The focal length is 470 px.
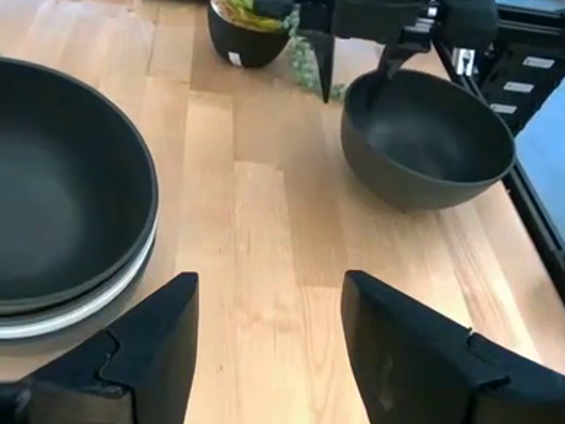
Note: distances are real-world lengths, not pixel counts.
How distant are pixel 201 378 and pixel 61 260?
12.1cm

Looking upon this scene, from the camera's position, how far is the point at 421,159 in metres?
0.481

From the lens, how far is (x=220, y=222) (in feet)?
1.300

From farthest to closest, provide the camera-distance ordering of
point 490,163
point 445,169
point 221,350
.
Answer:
point 445,169
point 490,163
point 221,350

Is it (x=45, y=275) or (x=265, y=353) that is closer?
(x=45, y=275)

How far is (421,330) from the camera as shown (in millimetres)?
78

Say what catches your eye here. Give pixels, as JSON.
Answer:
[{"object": "small potted green plant", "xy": [251, 19]}]

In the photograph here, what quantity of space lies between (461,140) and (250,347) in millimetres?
286

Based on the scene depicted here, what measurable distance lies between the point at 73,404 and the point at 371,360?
63 millimetres

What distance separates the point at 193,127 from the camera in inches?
18.27

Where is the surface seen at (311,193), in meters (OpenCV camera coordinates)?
(0.025, -0.017, 0.444)

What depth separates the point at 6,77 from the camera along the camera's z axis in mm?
252

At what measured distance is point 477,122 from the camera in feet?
1.501

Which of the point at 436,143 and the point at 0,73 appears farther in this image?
the point at 436,143

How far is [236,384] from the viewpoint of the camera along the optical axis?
31.4cm

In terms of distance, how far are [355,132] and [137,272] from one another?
0.741 feet

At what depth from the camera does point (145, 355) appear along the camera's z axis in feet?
0.210

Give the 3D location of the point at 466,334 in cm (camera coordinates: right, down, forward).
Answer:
(2.9, 2.0, 7.9)
